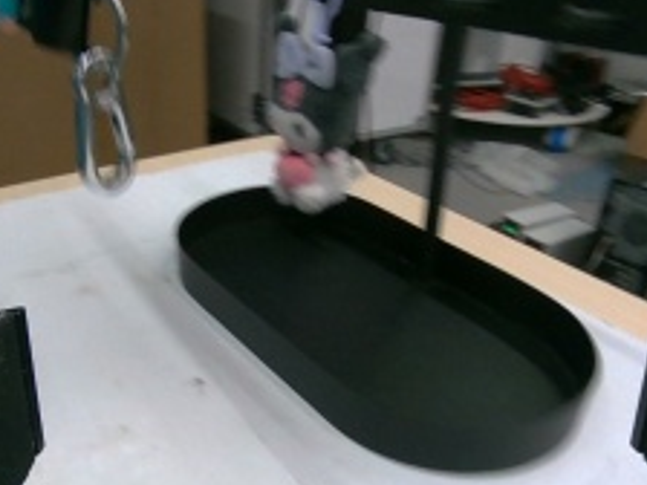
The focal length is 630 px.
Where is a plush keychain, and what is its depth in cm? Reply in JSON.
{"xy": [322, 67], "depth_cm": 39.8}
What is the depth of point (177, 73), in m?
2.036
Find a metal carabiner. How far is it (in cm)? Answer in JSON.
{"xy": [99, 64], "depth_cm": 20.6}
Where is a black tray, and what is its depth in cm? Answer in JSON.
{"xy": [440, 359], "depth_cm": 36.1}
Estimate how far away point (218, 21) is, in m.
2.316
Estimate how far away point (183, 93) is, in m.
2.073
